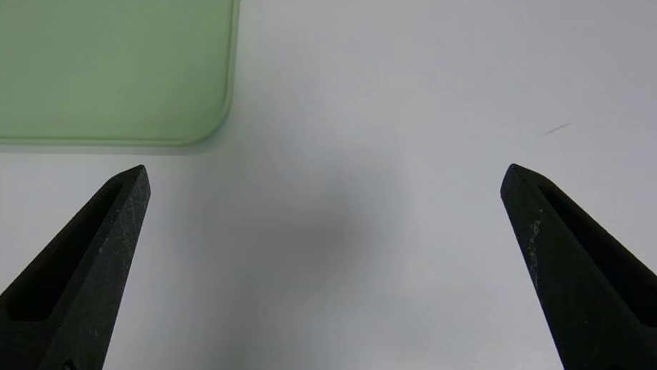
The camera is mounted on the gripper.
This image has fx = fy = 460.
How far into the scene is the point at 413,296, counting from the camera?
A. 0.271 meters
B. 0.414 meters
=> A
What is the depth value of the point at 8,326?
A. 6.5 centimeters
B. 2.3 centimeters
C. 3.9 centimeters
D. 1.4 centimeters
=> A
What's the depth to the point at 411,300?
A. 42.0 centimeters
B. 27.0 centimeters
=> B
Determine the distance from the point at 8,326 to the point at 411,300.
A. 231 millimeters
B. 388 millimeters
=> A
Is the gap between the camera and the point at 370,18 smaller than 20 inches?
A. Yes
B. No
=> A
